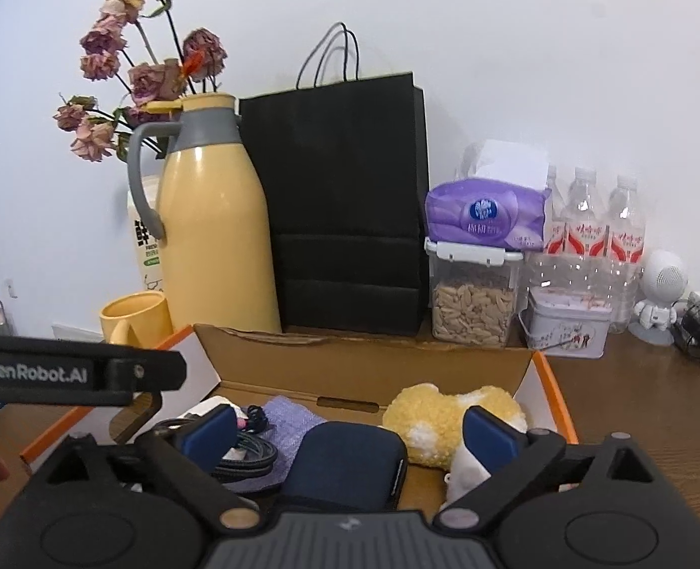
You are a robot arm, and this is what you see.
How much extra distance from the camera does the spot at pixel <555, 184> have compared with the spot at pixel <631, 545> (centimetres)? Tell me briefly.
40.8 centimetres more distance.
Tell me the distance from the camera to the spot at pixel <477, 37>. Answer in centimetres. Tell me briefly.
It's roughly 42.7 centimetres from the lens.
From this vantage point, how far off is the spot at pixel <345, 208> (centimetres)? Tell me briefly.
45.9 centimetres.
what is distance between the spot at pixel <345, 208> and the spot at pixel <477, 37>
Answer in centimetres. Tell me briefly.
Looks like 32.4 centimetres.
